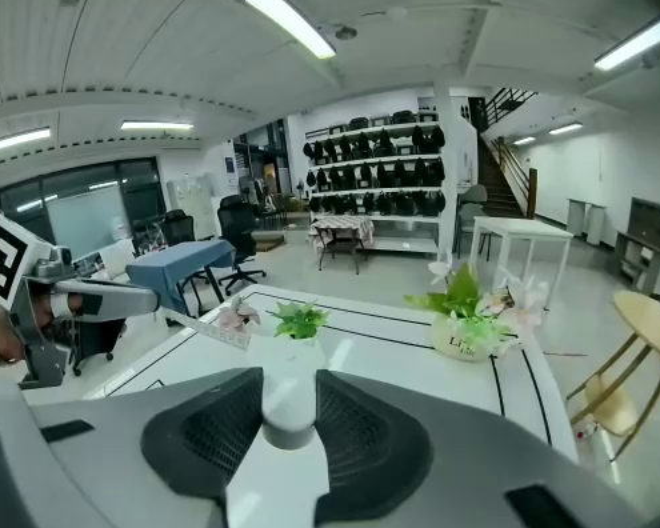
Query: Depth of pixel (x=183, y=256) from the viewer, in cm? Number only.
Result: 128.1
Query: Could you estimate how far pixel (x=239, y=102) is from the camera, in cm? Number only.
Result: 280.4
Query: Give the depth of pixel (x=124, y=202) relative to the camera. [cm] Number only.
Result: 285.6
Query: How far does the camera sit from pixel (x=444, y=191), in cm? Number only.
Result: 275.0
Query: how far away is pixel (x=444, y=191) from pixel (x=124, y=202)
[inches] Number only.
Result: 236.0
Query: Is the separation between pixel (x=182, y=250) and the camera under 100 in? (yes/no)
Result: Yes.
